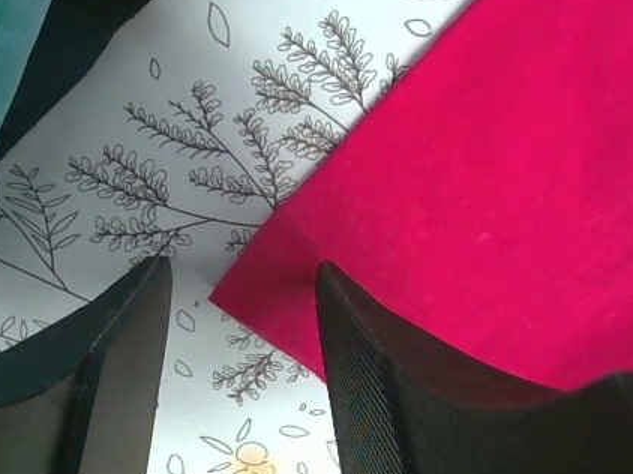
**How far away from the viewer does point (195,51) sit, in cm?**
roughly 13.0cm

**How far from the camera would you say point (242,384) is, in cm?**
roughly 16.7cm

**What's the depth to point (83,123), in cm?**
roughly 13.0cm

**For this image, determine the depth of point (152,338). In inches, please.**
roughly 4.7in

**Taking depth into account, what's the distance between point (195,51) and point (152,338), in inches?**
roughly 2.5in

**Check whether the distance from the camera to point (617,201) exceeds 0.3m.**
no

